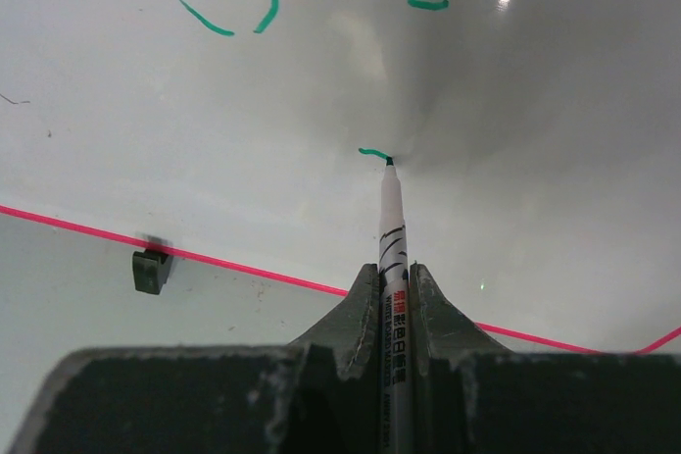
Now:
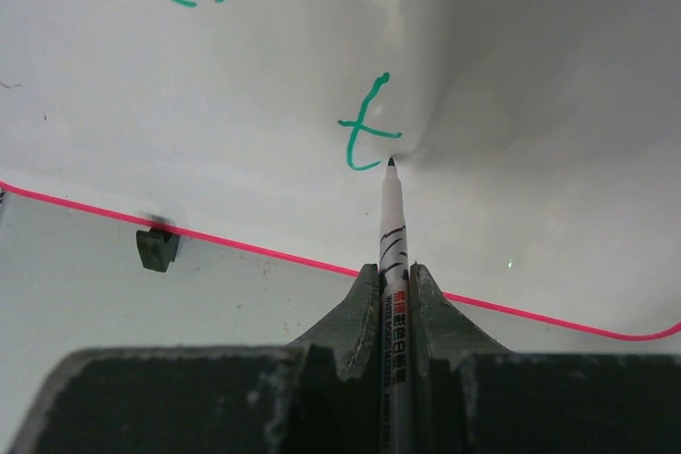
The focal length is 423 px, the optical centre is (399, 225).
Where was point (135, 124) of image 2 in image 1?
[145, 146]
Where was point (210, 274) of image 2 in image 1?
[201, 295]
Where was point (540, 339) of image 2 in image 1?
hidden
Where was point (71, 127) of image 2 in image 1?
[76, 148]
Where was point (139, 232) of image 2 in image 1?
[136, 254]
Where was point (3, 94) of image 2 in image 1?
[10, 114]
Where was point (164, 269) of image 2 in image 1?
[157, 291]
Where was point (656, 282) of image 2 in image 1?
[632, 301]
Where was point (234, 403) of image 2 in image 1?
on the gripper
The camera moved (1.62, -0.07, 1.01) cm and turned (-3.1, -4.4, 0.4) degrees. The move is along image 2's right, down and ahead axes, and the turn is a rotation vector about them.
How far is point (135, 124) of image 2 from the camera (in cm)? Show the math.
Same point in image 1: (145, 146)
Lens distortion: small
Without the rotation = (145, 146) rotated by (3.1, 4.4, -0.4) degrees = (184, 127)
Shift in x = 184 - 135 = 49 px
Pixels from centre = 184 - 399 = -215 px
Depth = (focal length * move right - pixels from centre * move ahead) / shift = (423 * 1.62 - (-215) * 1.01) / 49 = (685.26 - (-217.15)) / 49 = 902.41 / 49 = 18.4 cm
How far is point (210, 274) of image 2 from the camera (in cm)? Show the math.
Same point in image 1: (201, 295)
Lens distortion: small
Without the rotation = (201, 295) rotated by (3.1, 4.4, -0.4) degrees = (241, 271)
Shift in x = 241 - 210 = 31 px
Pixels from centre = 241 - 399 = -158 px
Depth = (focal length * move right - pixels from centre * move ahead) / shift = (423 * 1.62 - (-158) * 1.01) / 31 = (685.26 - (-159.58)) / 31 = 844.84 / 31 = 27.3 cm
